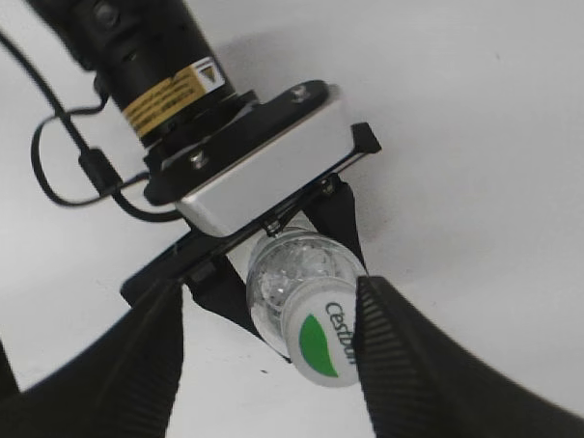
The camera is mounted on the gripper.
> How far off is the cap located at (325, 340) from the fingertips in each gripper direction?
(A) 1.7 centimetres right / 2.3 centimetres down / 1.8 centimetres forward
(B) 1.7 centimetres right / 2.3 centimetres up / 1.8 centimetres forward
(A)
